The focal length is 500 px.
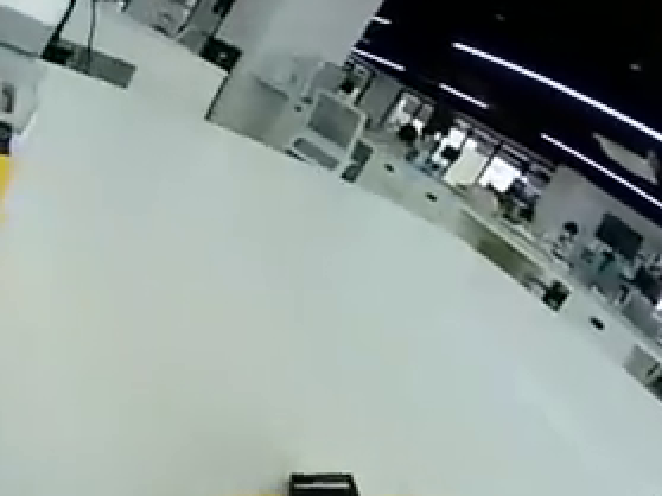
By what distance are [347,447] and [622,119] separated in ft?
17.718

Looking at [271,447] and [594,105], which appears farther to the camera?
[594,105]

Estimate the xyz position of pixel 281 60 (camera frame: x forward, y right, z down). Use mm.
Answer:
(4714, -495, -1867)

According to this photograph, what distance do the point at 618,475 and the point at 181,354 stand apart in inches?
11.99

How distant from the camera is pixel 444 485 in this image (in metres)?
0.178

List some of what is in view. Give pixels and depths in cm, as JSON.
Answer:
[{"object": "white table", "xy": [176, 338], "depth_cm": 17.9}]

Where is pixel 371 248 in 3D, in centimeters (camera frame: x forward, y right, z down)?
(50.5, 4.1, 0.0)

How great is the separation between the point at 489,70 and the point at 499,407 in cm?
562.9

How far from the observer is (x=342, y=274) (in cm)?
36.6

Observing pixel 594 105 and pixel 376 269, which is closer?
pixel 376 269

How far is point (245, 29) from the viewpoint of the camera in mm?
4702

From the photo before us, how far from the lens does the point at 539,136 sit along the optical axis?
17.079 ft

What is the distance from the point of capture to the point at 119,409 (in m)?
0.129

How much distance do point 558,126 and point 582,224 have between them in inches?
44.36

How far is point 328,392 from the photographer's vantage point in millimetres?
201

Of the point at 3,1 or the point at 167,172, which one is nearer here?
the point at 3,1

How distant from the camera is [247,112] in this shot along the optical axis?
184.89 inches

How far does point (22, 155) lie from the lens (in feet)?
0.813
